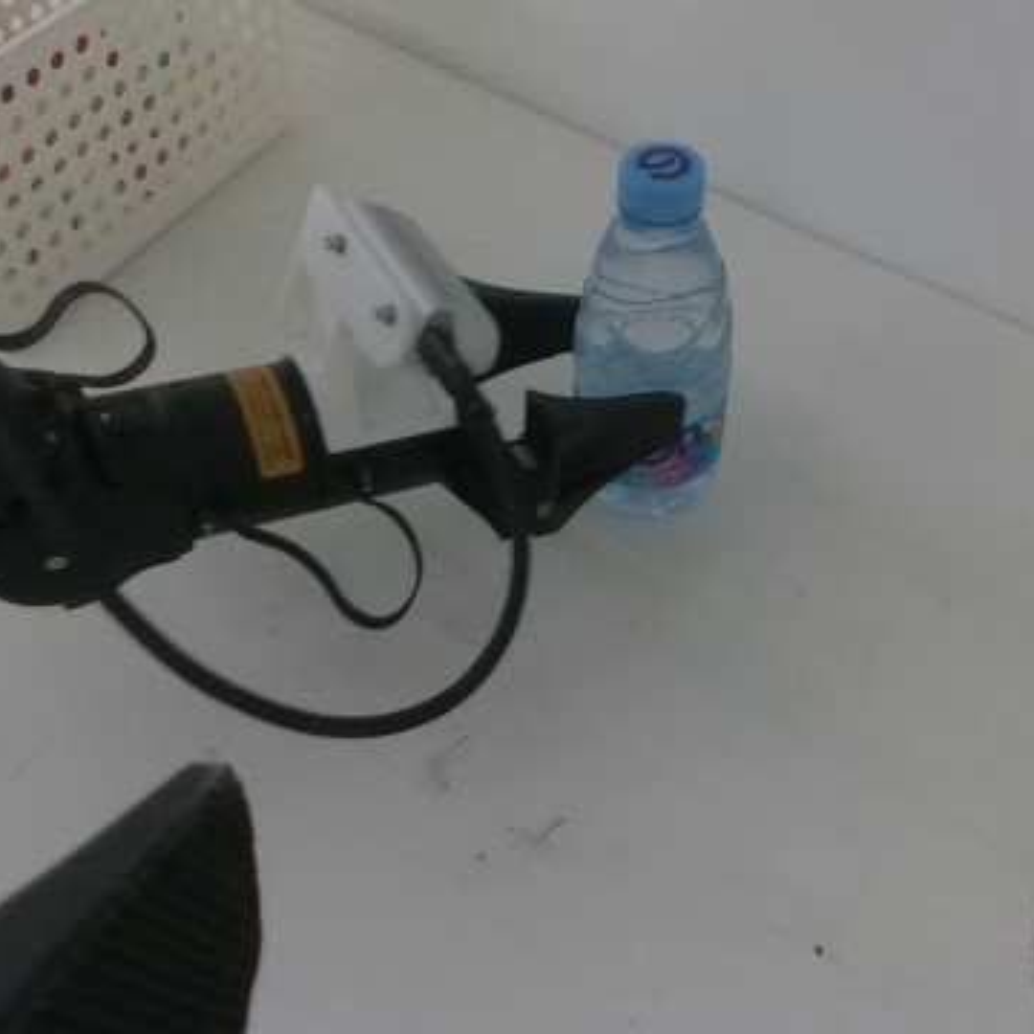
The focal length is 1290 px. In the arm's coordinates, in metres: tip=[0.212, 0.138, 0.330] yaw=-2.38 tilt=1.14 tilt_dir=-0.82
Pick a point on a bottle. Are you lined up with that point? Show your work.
Bottle: pixel (653, 328)
Where the gripper would land if it went straight down: below the image
Error right in the image ≈ 0.023 m
Error up in the image ≈ 0.331 m
Image right, in the arm's axes = (cos(yaw), sin(yaw)) = (cos(-2.38), sin(-2.38)) = (-0.724, -0.690)
Image up, in the arm's axes = (-sin(yaw), cos(yaw)) = (0.690, -0.724)
Move = error right × image right + error up × image up = 0.023 × (-0.724, -0.690) + 0.331 × (0.690, -0.724) = (0.212, -0.256) m
New position = tip + move = (0.212, 0.138) + (0.212, -0.256) = (0.424, -0.118) m
Length of the move = √(0.212² + (-0.256)²) = 0.332 m
Lined up (within 0.02 m)? 0.332 ≥ 0.02, so no
